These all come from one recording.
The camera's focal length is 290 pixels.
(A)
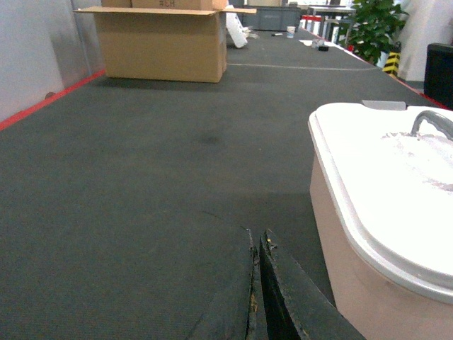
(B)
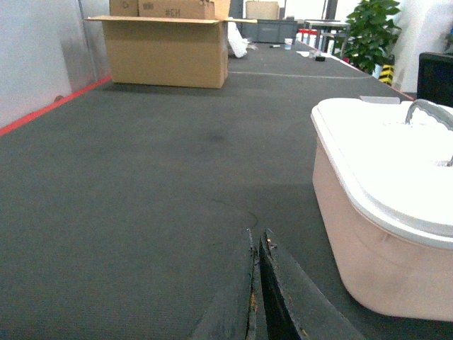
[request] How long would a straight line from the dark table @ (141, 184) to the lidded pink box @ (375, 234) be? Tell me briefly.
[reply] Roughly 41.0 cm in a straight line.
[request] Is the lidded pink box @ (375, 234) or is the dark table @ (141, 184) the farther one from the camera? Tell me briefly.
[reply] The dark table.
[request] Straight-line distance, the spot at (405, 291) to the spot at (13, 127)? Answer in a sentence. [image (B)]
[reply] The distance is about 93.5 cm.
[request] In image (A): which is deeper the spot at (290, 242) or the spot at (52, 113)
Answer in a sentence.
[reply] That would be the spot at (52, 113).
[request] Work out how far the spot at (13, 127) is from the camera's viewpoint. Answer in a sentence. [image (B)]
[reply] The depth is 76.6 cm.
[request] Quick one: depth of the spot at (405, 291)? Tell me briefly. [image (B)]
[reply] 27.0 cm.
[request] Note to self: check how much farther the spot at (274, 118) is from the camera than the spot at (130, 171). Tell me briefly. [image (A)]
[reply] 25.7 cm behind.
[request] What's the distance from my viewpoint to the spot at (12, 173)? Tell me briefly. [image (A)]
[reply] Around 55.2 cm.
